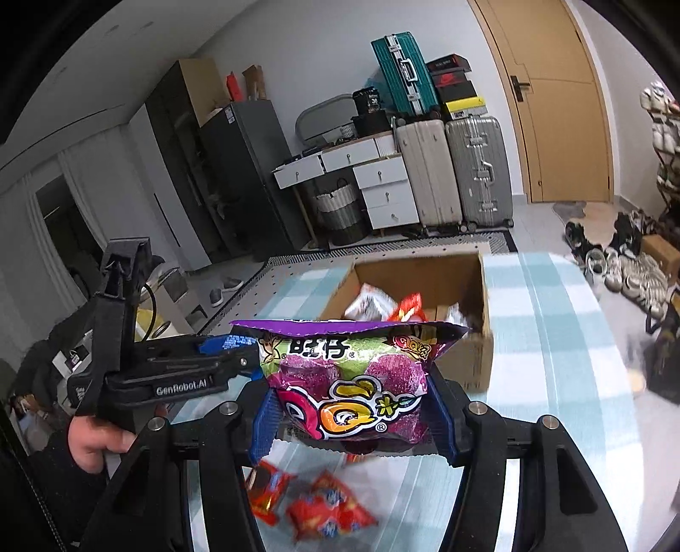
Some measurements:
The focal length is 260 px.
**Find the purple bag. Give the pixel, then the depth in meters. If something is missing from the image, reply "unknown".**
(x=347, y=382), 0.10 meters

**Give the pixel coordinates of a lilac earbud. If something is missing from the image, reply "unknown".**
unknown

